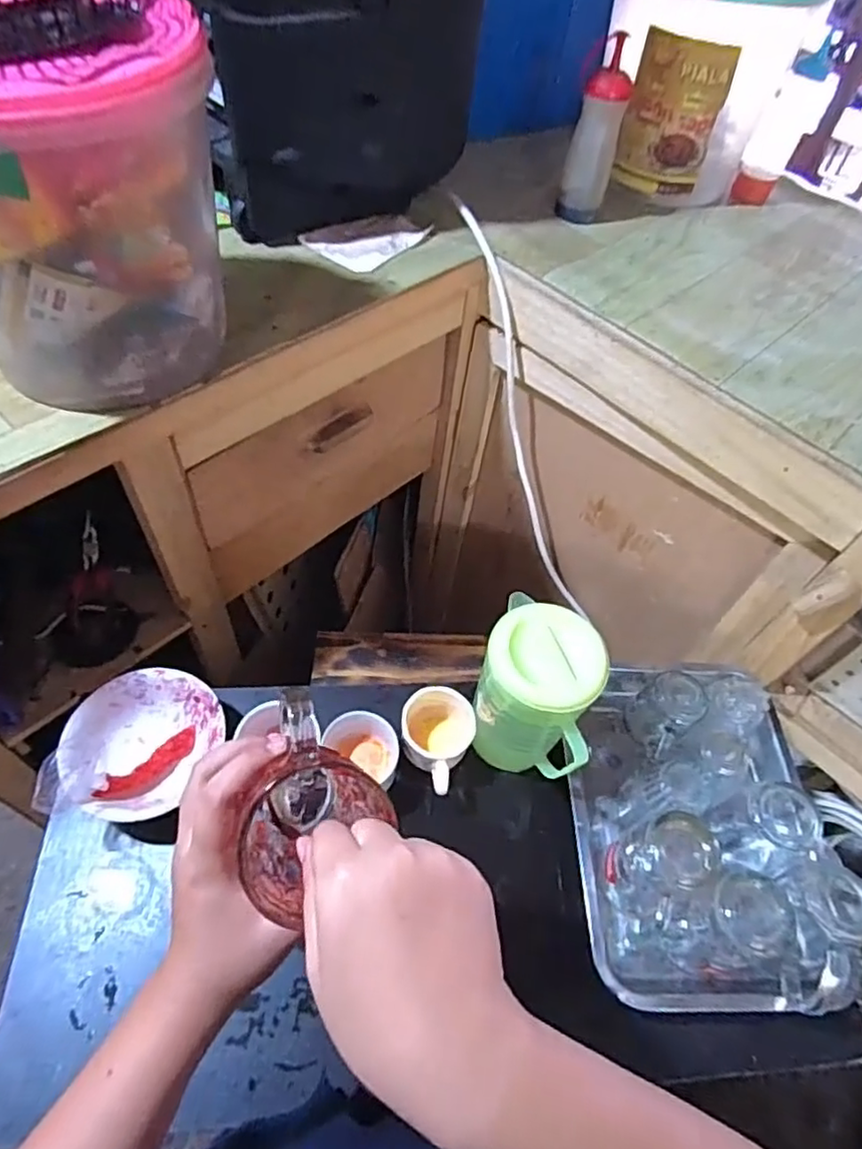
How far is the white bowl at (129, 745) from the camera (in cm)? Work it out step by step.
Endpoints: (58, 744), (223, 743)
True size ~ 17.5 cm
Apparent size = sqrt((223 - 58)**2 + (744 - 743)**2) = 165 px
Focal length ~ 640 px
Depth = focal length * true size / apparent size = 640 * 17.5 / 165 = 67.9 cm
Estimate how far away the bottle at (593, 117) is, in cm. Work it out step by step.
Endpoints: (623, 30), (573, 222)
True size ~ 24.3 cm
Apparent size = sqrt((623 - 573)**2 + (222 - 30)**2) = 198 px
Depth = focal length * true size / apparent size = 640 * 24.3 / 198 = 78.5 cm
